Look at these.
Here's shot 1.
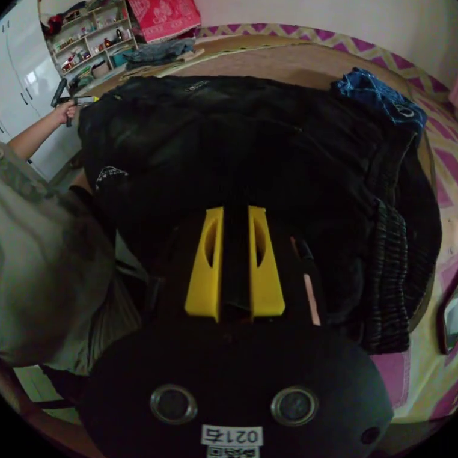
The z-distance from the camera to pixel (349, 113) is 10.3 inches.
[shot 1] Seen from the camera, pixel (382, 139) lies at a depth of 8.4 inches.
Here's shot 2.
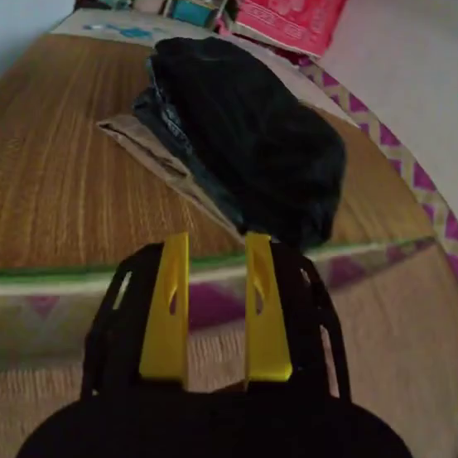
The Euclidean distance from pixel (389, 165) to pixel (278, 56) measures 56.1 inches.
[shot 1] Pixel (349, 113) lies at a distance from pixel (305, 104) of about 4.1 inches.
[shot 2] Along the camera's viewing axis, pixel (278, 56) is 73.9 inches out.
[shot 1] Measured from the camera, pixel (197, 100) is 14.2 inches away.
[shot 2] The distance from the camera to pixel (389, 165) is 57.5 inches.
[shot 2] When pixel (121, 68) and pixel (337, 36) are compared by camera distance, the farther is pixel (337, 36).
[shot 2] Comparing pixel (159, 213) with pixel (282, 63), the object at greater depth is pixel (282, 63).
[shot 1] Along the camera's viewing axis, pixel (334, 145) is 8.4 inches out.
